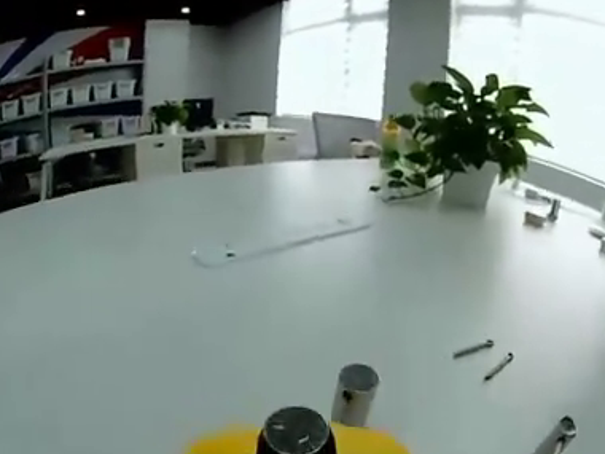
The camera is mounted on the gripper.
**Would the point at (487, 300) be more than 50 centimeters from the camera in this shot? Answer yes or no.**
no

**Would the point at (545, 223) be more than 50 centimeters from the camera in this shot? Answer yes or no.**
yes

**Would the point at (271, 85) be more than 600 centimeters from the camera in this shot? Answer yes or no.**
no

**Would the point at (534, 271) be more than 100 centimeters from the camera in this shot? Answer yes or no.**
no

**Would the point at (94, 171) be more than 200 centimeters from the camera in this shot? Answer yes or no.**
yes

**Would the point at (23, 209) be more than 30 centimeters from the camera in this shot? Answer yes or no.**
yes

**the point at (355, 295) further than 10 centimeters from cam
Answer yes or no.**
yes

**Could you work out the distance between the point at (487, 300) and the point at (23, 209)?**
Looks like 94.7 centimeters.

